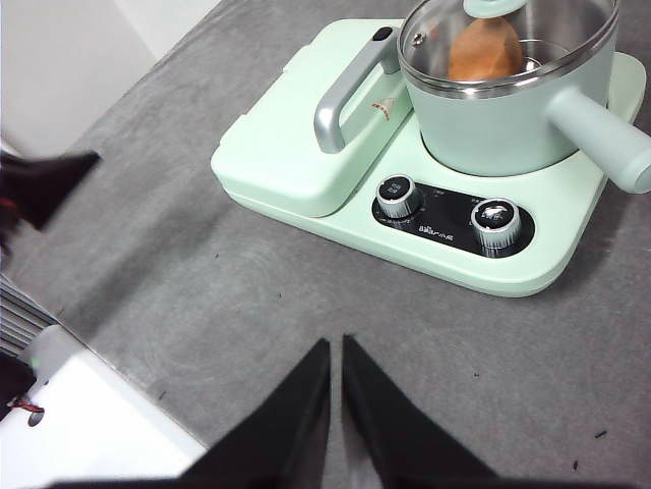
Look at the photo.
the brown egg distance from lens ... 13.3 inches.
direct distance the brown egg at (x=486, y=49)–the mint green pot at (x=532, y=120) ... 2.5 inches.
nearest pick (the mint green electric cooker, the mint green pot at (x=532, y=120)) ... The mint green pot.
